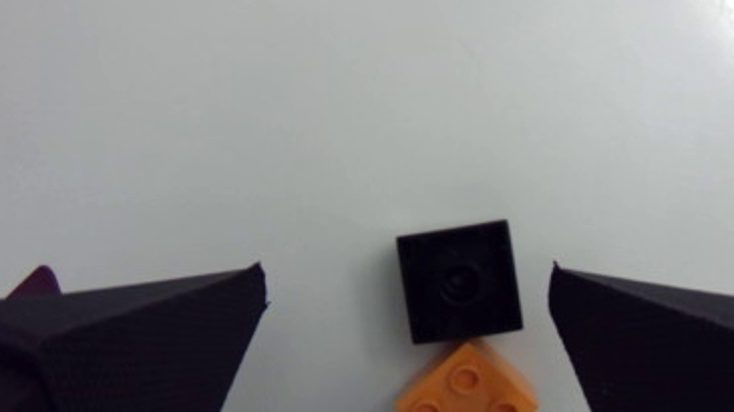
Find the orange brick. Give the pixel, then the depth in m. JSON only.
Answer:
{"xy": [469, 402], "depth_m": 0.125}

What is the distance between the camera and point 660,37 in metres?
0.128

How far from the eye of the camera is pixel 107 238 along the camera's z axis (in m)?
0.185

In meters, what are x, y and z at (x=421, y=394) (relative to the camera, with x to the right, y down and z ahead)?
(0.015, 0.057, 0.129)

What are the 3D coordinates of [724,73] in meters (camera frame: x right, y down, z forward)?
(0.128, -0.045, 0.121)

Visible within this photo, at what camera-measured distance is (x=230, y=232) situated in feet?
0.548

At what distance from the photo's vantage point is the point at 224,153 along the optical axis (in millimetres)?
168

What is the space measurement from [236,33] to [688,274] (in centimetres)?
19.2

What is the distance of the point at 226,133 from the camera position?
168 millimetres

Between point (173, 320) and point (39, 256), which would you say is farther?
point (39, 256)

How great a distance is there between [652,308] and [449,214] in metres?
0.084

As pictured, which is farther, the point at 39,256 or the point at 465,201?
the point at 39,256

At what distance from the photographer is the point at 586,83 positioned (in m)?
0.135

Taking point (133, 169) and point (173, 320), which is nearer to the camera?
point (173, 320)

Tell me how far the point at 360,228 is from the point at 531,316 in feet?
0.211

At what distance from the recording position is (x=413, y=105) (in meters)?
0.150

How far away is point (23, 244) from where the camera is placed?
0.671 feet

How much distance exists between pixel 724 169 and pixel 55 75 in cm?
31.1

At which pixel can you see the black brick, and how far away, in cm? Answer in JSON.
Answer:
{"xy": [459, 280], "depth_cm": 12.3}
